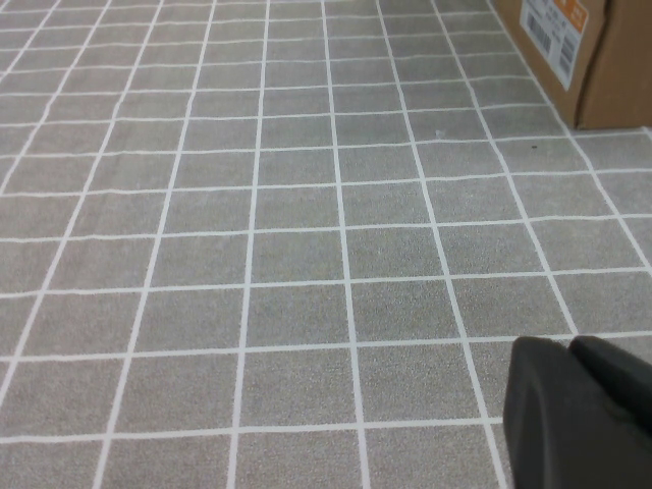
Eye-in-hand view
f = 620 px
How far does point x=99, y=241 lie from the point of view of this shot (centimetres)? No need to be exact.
32
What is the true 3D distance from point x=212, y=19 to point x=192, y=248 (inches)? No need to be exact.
12
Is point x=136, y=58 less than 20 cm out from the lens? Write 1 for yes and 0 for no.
0
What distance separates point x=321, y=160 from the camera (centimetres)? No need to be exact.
38
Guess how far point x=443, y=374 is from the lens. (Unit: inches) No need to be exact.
10
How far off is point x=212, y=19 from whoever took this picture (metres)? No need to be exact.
0.53
